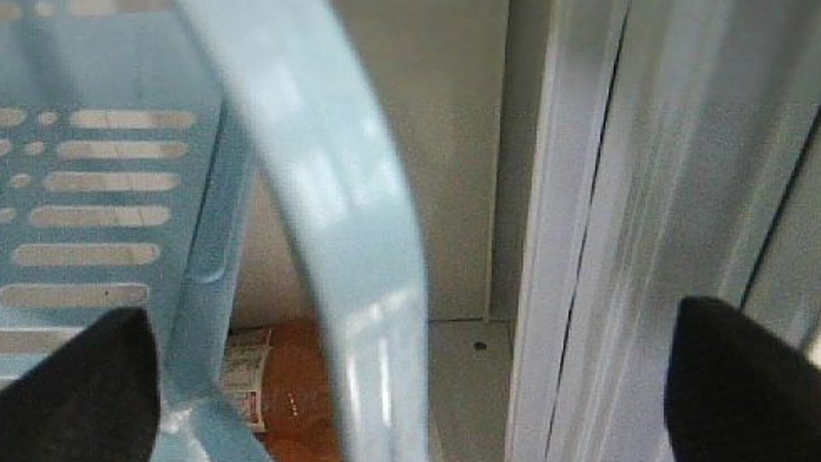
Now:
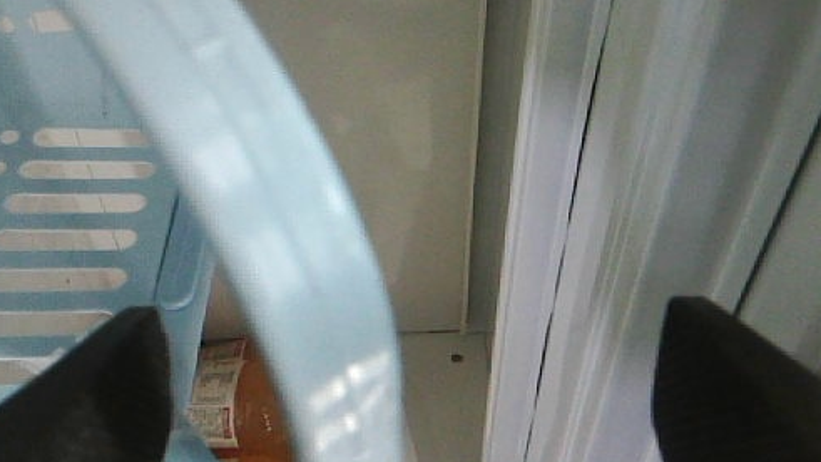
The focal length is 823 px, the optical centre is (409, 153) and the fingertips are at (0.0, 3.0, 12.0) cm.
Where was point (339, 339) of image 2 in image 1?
[376, 262]
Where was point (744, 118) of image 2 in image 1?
[762, 78]
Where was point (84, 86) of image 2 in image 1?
[119, 68]
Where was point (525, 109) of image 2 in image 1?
[548, 87]
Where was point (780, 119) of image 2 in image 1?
[795, 82]
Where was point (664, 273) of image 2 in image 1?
[682, 242]
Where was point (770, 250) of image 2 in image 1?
[779, 225]
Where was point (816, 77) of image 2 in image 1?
out of view
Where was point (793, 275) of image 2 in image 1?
[797, 249]
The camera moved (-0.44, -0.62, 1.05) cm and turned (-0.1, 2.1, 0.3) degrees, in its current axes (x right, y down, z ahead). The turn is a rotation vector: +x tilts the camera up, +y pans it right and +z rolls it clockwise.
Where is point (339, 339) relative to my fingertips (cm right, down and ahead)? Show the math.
In image 1: (376, 262)
Lens distortion: small
With the camera's turn undone = (376, 262) rotated by (0.1, -2.1, -0.3) degrees = (346, 261)
Parallax in y = 261 - 339 = -78 px
Pixels from centre = 261 - 153 = 108 px
Depth = (focal length × move down - pixels from centre × move ahead) / parallax = (823 × (-0.62) - 108 × 1.05) / (-78) = (-510.26 - 113.4) / (-78) = -623.66 / (-78) = 8.0 cm
Right of the camera = (x - centre x) × depth / focal length = (339 - 409) × 8.0 / 823 = -0.7 cm
Down from the camera = (y - centre y) × depth / focal length = (339 - 153) × 8.0 / 823 = 1.8 cm
From the fingertips = (right, down, depth) - fingertips = (-0.7, 1.8, 8.0) - (0.0, 3.0, 12.0) = (-0.7, -1.2, -4.0) cm
Would the fingertips close on that exact spot? no
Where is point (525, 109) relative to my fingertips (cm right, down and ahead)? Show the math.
In image 1: (548, 87)
Lens distortion: small, but the parallax is too slight for a reliable depth
Estimated depth ≈ 30.9 cm
Right of the camera = (x - centre x) × depth / focal length = (525 - 409) × 30.9 / 823 = 4.4 cm
Down from the camera = (y - centre y) × depth / focal length = (109 - 153) × 30.9 / 823 = -1.7 cm
From the fingertips = (right, down, depth) - fingertips = (4.4, -1.7, 30.9) - (0.0, 3.0, 12.0) = (4.4, -4.7, 18.9) cm
Would the fingertips close on that exact spot? no
